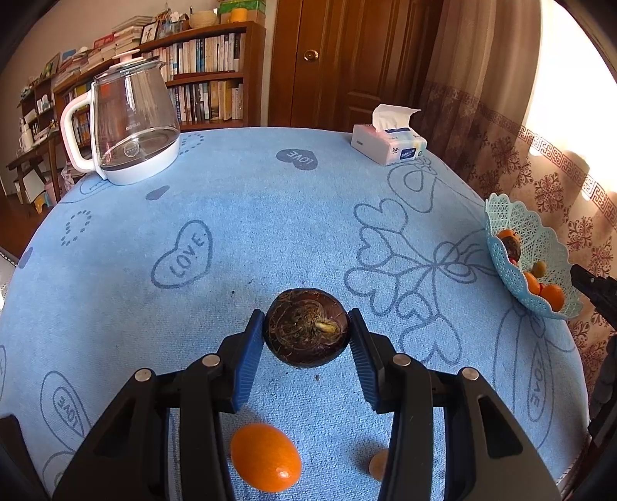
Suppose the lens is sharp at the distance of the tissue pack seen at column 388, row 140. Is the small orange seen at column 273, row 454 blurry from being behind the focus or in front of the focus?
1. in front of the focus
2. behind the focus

1

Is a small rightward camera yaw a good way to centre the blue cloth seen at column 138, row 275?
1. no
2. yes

1

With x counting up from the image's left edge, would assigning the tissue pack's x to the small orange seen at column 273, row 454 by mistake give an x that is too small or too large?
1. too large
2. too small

1

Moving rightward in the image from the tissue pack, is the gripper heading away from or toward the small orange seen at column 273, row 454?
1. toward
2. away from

2

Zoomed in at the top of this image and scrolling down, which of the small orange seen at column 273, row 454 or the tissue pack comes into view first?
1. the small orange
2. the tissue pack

2

